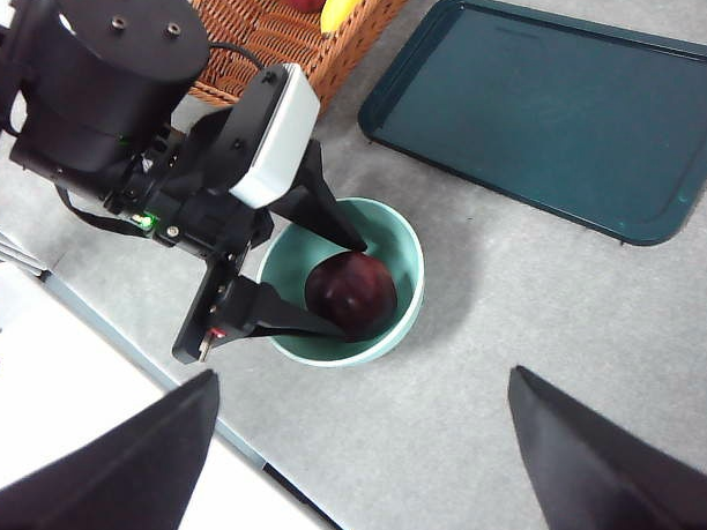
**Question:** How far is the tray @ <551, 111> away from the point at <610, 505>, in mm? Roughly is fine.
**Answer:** 369

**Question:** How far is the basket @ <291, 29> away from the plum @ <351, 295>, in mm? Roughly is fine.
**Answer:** 332

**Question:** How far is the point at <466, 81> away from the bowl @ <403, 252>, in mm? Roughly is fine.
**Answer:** 170

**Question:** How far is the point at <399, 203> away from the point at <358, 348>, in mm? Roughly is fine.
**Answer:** 126

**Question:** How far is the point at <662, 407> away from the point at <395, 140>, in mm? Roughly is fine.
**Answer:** 272

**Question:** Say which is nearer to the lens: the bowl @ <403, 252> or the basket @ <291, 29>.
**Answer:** bowl

